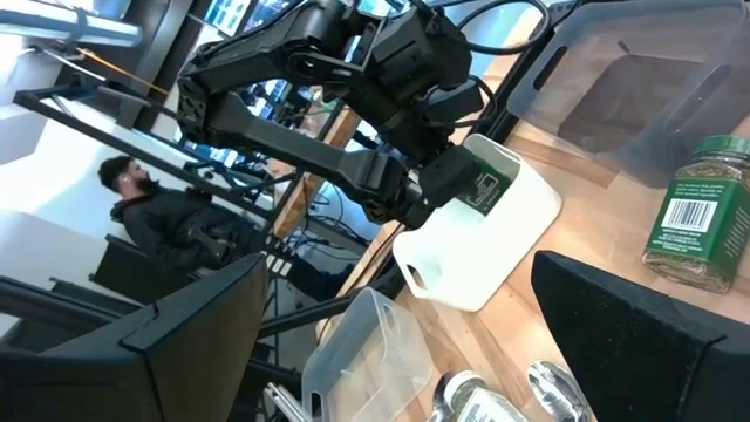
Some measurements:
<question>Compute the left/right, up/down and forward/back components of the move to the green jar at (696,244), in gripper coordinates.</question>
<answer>Right: 211 mm, then down: 59 mm, then forward: 139 mm.</answer>
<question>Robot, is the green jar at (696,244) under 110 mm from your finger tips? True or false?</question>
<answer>False.</answer>
